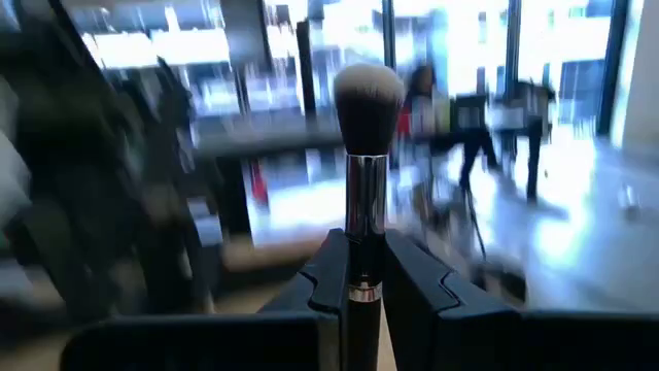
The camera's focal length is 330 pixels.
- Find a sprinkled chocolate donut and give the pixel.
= Not in view
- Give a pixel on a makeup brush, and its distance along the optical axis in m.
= x=368, y=98, 0.09 m
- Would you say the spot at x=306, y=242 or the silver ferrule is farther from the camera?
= spot at x=306, y=242
